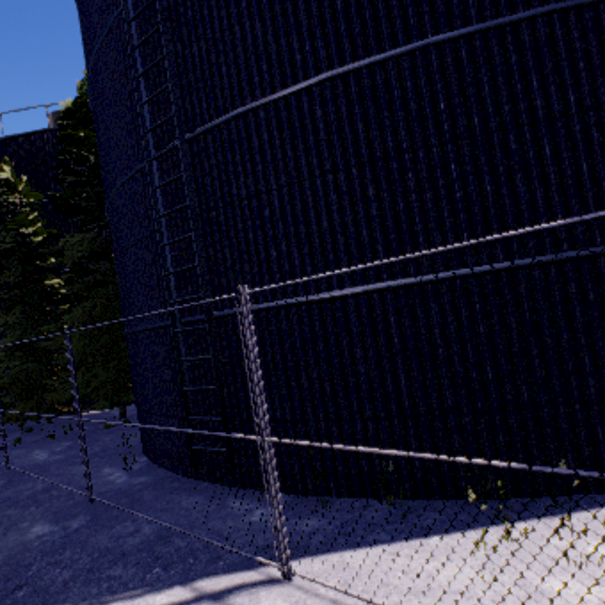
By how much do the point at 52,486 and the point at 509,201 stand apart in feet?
32.7

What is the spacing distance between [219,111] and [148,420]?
6.70 meters

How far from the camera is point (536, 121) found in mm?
7655

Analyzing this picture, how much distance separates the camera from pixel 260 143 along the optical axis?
346 inches

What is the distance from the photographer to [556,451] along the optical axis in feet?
25.1

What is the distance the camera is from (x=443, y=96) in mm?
7810

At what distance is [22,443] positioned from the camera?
1713 centimetres

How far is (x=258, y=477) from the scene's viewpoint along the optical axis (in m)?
9.31

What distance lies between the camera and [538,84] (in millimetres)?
7648

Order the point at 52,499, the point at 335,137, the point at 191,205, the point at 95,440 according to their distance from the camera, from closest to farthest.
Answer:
the point at 335,137 → the point at 191,205 → the point at 52,499 → the point at 95,440

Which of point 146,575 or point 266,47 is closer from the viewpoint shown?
point 146,575

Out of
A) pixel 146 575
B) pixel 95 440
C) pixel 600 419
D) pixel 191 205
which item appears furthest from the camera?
pixel 95 440

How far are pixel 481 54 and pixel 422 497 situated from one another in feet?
19.4

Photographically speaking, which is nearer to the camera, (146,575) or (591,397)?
(146,575)

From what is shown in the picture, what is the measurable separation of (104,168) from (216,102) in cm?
499

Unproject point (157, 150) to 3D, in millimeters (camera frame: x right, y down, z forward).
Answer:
(-2741, -2826, 10256)

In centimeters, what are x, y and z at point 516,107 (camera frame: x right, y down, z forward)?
(266, -250, 768)

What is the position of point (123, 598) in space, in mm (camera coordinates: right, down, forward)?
(-2066, 3371, 6300)

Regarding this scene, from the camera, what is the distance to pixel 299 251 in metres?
8.60

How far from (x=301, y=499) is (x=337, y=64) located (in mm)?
6377

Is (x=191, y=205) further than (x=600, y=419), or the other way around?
(x=191, y=205)

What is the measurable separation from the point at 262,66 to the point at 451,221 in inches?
146

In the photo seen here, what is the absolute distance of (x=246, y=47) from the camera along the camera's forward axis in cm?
880
